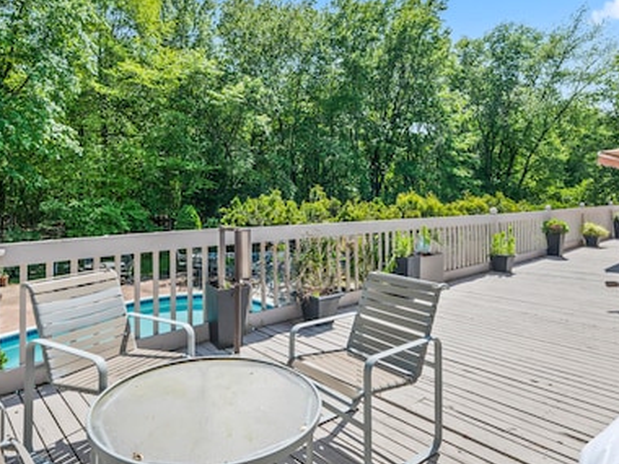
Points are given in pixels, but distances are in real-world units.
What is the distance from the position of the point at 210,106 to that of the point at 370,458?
14.8 metres

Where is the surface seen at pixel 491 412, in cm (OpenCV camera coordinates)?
(117, 115, 313)

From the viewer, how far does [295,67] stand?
18.3m

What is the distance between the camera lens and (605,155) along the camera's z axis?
9844mm

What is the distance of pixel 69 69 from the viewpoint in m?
11.6

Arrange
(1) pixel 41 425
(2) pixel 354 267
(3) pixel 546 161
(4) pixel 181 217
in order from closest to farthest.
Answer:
1. (1) pixel 41 425
2. (2) pixel 354 267
3. (4) pixel 181 217
4. (3) pixel 546 161

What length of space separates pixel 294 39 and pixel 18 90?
10.4m

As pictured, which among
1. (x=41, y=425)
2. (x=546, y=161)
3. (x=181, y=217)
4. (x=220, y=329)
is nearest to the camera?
(x=41, y=425)

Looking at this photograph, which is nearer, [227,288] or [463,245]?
[227,288]

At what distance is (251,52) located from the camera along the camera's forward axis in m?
17.7

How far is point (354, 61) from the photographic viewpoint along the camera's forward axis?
17986 mm

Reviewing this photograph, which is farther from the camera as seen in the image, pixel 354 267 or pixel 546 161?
pixel 546 161

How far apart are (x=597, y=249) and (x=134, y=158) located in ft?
43.7

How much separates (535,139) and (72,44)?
64.3 feet

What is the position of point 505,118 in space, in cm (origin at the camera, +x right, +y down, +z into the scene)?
(908, -535, 2113)

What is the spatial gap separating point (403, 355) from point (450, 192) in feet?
60.4

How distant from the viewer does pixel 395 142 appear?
19.4m

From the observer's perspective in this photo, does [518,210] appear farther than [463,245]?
Yes

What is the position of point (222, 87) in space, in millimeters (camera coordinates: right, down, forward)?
(-3157, -5270, 16127)

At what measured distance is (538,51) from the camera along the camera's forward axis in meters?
20.5

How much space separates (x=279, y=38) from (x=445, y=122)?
7.79 m

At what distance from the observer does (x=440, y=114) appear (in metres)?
19.1

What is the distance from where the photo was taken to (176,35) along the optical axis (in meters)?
16.7
